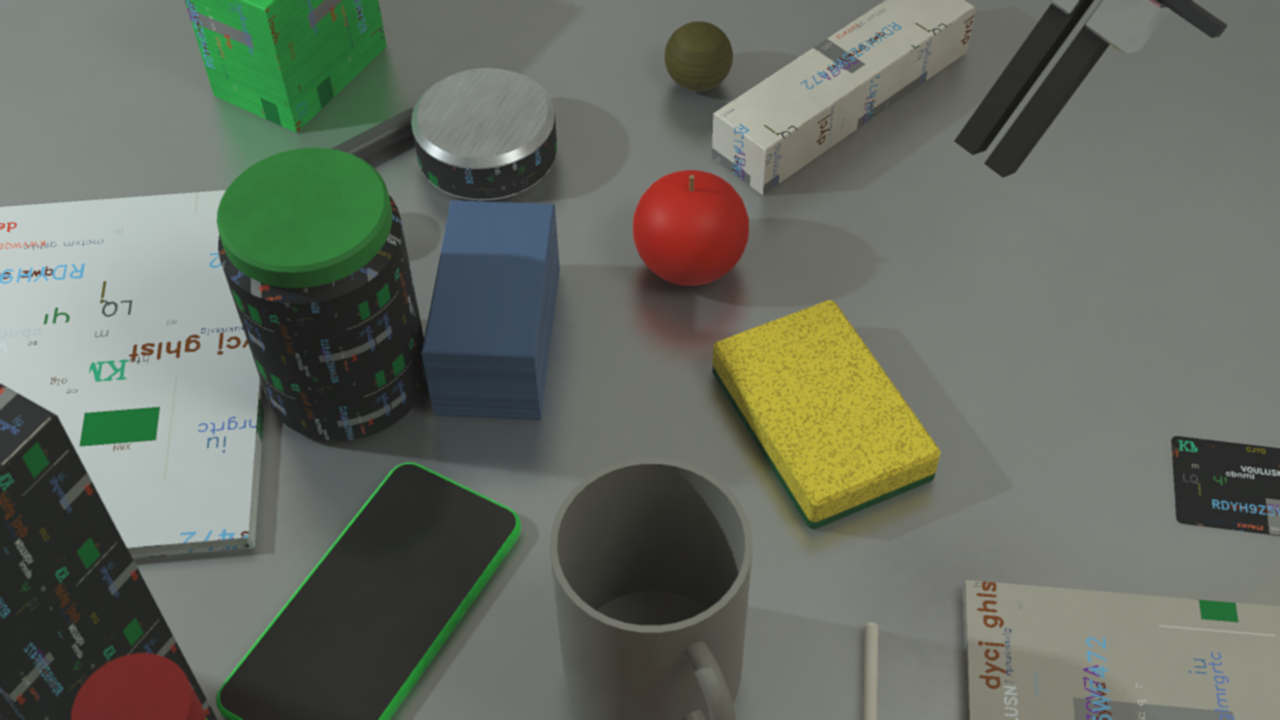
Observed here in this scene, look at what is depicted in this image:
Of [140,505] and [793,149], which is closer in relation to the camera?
[140,505]

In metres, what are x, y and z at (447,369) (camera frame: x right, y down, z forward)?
(-0.098, 0.005, 0.786)

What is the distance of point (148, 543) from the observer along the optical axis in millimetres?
761

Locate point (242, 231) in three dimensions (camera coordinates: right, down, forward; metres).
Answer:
(-0.185, -0.060, 0.717)

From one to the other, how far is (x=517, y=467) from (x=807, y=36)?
0.38 metres

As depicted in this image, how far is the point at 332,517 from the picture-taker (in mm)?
782

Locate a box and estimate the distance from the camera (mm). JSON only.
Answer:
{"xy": [837, 87], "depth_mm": 918}

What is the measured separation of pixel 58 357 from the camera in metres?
0.83

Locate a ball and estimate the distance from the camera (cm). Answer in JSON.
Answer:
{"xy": [698, 56], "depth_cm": 94.0}

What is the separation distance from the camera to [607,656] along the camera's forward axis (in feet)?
2.09

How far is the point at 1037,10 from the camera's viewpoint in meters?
1.02

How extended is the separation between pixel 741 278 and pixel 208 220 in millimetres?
310

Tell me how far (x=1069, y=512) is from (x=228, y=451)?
1.409 ft

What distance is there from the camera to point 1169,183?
919 millimetres

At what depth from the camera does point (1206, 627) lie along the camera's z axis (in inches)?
28.63

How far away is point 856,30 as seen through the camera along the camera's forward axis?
95.0cm

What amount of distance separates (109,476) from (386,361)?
155mm

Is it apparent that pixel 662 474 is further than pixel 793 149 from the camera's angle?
No

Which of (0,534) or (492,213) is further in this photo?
(492,213)
